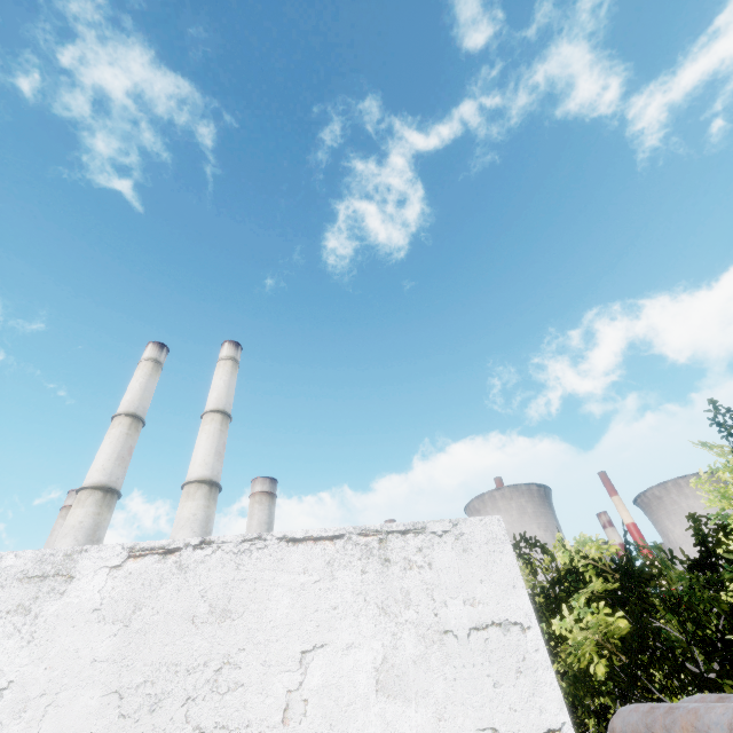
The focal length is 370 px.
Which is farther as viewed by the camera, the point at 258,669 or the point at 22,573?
the point at 22,573

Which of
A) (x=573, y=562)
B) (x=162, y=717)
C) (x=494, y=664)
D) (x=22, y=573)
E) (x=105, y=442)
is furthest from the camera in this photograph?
(x=105, y=442)

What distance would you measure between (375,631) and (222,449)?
26.2 metres

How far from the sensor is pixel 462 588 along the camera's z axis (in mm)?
5773

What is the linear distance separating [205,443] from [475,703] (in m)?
27.1

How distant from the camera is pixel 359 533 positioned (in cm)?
623

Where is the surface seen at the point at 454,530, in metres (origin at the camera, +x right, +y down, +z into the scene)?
(1.52, 2.85, 6.36)

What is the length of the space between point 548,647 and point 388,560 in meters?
11.1

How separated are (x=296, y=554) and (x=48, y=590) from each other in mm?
3573

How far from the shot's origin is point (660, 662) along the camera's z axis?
26.7 ft

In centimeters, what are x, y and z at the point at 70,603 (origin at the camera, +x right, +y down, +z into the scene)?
(-428, 342, 529)

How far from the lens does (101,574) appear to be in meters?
5.56

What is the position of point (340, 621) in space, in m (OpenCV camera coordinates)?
(-0.38, 3.73, 5.37)

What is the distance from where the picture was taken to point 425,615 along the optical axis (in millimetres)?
5492

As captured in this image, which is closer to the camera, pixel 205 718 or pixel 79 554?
pixel 205 718

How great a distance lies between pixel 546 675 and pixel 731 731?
2051 mm

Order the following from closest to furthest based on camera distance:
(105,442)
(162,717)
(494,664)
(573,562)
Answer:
(162,717) → (494,664) → (573,562) → (105,442)

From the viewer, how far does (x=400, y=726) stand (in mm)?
4668

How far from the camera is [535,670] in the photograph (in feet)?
16.9

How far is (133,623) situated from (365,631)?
3.30 meters

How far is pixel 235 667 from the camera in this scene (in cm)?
495

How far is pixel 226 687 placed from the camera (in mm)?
4801

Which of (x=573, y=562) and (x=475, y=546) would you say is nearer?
(x=475, y=546)
